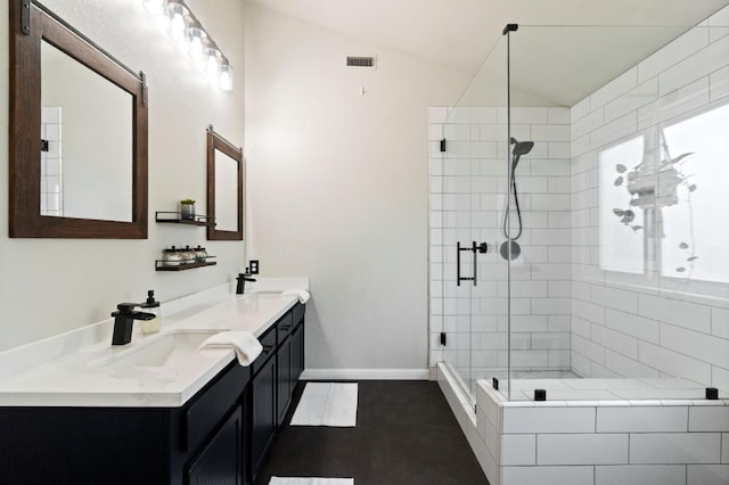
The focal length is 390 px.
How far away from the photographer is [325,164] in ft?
11.4

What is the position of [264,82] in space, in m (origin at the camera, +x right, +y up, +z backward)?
(-0.88, 1.41, -3.47)

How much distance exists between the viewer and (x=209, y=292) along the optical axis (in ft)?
8.59

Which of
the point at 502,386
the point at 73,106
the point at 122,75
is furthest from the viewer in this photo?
the point at 502,386

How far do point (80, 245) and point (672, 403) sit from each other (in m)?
2.63

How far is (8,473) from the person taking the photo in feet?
3.28

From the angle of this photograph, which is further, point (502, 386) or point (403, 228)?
point (403, 228)

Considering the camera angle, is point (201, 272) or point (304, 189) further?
point (304, 189)

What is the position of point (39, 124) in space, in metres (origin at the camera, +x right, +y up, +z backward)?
(-1.03, 0.37, -1.24)

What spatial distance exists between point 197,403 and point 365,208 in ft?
8.31

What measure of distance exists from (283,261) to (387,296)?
98cm

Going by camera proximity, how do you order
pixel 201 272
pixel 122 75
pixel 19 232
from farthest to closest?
1. pixel 201 272
2. pixel 122 75
3. pixel 19 232

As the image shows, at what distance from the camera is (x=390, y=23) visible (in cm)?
309

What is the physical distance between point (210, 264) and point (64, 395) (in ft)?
4.88

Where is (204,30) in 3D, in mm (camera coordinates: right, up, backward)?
(-1011, 1341, -2480)

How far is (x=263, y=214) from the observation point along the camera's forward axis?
3477 mm

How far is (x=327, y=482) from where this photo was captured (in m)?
2.01

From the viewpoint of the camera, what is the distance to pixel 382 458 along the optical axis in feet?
7.38

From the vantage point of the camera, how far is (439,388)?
3295mm

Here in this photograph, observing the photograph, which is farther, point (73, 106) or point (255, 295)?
point (255, 295)

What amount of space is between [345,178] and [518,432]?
2378 millimetres

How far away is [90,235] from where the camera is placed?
4.84 feet

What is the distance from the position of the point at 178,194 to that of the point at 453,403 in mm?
2294
